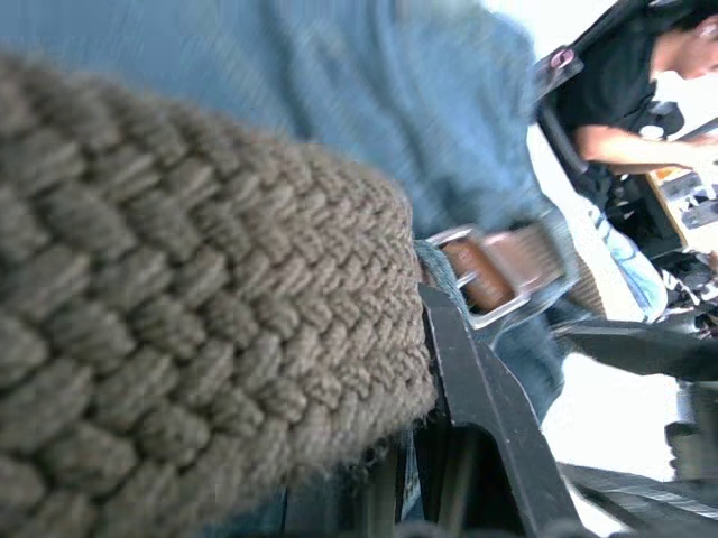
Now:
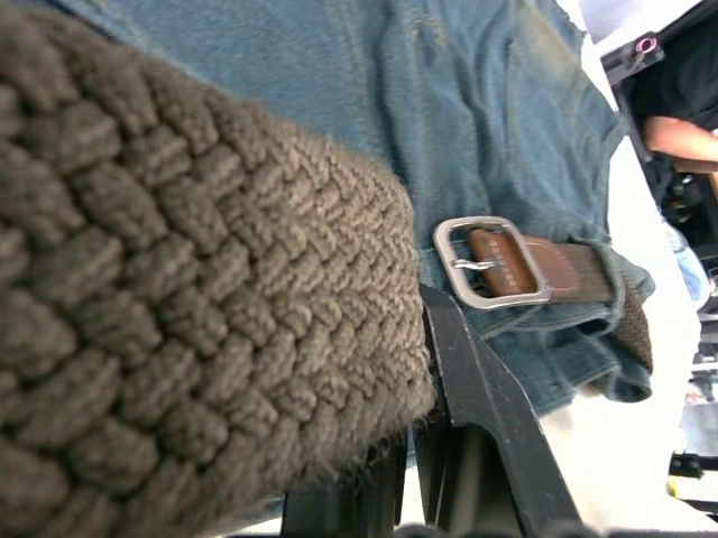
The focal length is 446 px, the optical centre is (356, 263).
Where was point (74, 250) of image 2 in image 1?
moved
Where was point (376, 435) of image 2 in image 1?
moved
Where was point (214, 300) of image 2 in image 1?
moved
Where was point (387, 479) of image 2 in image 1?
on the gripper
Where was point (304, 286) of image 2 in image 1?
moved
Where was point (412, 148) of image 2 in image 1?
hidden
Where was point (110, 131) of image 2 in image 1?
moved
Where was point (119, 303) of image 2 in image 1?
moved
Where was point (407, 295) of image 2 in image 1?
moved
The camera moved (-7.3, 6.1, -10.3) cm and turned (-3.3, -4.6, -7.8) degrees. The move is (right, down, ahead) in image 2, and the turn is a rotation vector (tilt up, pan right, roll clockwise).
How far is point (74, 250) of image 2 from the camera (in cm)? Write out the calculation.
In image 1: it moved, so can't triangulate
Estimated depth ~ 4.1 cm
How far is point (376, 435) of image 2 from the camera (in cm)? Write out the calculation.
In image 1: it moved, so can't triangulate
Estimated depth ~ 5.7 cm
